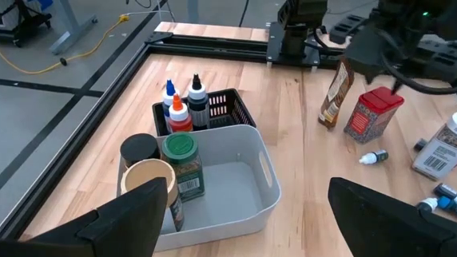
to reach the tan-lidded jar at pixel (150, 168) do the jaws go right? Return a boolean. false
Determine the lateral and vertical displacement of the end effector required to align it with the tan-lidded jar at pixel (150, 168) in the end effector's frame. left: 3.8 inches, down: 2.6 inches
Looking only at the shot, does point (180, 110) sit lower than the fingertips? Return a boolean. false
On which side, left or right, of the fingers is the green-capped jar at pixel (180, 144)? left
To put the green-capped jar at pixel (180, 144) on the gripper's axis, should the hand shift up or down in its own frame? down
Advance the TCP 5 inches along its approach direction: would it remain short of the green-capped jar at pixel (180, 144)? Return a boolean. true
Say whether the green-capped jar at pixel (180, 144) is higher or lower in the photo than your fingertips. higher
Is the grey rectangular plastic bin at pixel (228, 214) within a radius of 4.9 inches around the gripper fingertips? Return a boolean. false
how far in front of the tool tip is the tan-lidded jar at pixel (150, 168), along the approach 6.5 inches
